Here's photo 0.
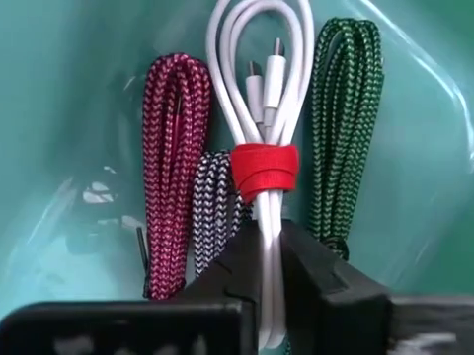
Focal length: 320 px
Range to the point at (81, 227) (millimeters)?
126 mm
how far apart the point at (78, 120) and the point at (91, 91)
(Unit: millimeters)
12 mm
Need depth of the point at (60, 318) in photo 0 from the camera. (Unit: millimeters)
34 mm
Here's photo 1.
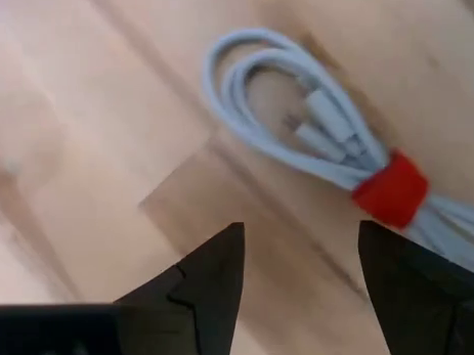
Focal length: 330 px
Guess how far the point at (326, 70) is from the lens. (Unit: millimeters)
108 mm
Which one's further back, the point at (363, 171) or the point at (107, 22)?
the point at (107, 22)
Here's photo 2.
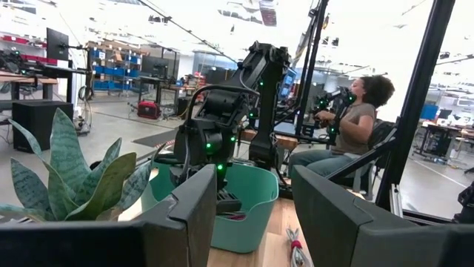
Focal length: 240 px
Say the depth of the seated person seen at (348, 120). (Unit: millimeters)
1640 mm
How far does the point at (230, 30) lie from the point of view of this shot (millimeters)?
5006 mm
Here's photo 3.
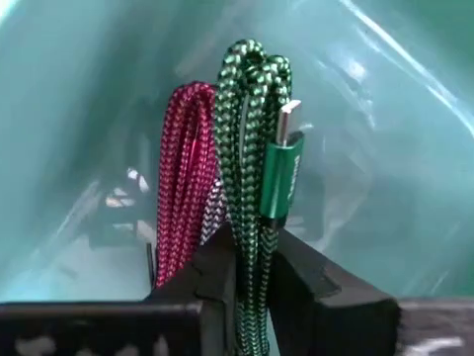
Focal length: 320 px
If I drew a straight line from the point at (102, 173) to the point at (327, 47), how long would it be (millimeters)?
102 mm
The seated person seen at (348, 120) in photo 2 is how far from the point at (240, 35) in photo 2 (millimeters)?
3980 mm
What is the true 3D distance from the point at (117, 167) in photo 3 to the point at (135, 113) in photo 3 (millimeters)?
23 mm
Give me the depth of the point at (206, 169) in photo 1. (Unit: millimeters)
120 mm
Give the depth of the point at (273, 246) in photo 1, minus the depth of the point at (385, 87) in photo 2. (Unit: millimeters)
-1577 mm
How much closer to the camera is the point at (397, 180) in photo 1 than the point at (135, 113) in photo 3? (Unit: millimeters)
23 mm
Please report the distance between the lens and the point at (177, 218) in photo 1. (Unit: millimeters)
123 mm
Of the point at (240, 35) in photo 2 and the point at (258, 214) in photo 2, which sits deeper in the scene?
the point at (240, 35) in photo 2
